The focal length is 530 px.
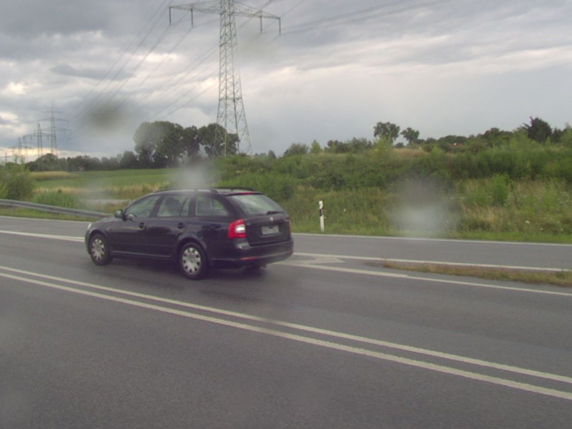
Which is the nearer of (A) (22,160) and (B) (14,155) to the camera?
(B) (14,155)

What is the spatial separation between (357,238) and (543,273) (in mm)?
3722

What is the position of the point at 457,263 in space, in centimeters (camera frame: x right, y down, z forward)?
(328, 89, 1063)

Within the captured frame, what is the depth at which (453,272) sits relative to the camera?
30.3 ft

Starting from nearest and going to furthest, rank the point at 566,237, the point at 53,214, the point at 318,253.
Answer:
the point at 318,253, the point at 566,237, the point at 53,214

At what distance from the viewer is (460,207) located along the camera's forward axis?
23902 millimetres

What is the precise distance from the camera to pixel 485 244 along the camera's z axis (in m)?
14.5

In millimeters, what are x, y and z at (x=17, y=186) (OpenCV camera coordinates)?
(-23326, -2337, 43659)

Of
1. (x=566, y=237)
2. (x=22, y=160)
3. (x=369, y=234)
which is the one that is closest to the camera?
(x=369, y=234)

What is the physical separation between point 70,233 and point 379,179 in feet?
103

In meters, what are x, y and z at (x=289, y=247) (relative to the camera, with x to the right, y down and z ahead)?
(0.04, 0.43, 7.31)

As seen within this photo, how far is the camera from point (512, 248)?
1328 centimetres

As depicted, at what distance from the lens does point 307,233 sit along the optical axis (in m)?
7.10

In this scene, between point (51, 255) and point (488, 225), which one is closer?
point (51, 255)

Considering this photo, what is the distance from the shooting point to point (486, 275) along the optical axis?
891 cm

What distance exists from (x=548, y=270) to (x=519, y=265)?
3.14ft

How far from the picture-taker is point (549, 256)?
38.9 feet

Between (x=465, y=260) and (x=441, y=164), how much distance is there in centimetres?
3665

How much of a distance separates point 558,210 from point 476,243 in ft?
31.3

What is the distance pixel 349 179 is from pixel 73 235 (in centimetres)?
3133

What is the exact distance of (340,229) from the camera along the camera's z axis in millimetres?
7080

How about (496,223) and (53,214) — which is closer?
(496,223)

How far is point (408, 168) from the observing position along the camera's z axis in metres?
45.6
